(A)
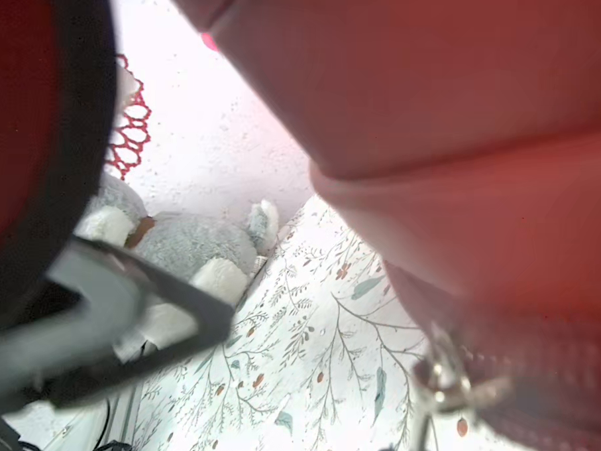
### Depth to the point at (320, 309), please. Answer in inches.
Roughly 14.8 inches from the viewpoint.

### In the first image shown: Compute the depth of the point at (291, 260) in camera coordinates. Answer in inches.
About 19.9 inches.

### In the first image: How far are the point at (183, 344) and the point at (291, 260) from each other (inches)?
About 12.5 inches, straight-line.

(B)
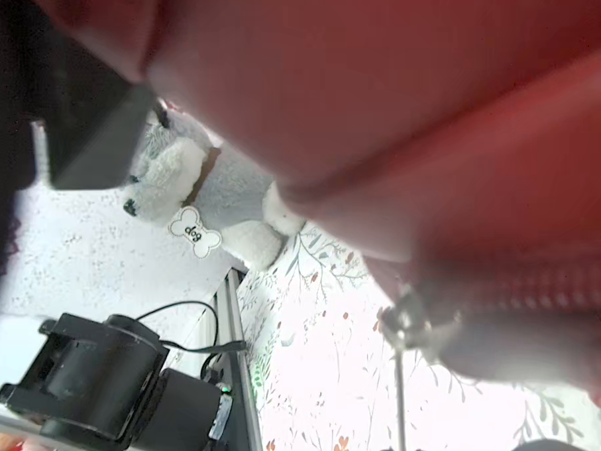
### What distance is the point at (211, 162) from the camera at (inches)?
Its depth is about 20.9 inches.

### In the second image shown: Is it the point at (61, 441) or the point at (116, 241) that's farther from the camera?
That would be the point at (116, 241).

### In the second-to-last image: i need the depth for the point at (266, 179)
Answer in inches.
27.5 inches.

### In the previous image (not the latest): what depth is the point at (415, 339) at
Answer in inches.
10.1 inches from the camera.

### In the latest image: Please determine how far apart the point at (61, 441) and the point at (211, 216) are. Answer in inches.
It's about 9.2 inches.

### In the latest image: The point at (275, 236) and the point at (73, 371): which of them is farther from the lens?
The point at (275, 236) is further away.

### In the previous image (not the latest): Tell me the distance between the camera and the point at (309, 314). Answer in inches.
About 15.1 inches.

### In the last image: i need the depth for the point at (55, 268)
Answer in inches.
Estimated at 27.6 inches.

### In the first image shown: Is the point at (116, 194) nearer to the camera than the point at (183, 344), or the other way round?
The point at (183, 344) is the nearer one.

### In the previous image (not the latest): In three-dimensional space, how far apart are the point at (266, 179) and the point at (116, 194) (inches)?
Best guess: 9.3 inches.

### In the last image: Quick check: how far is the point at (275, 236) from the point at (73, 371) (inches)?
About 9.7 inches, straight-line.

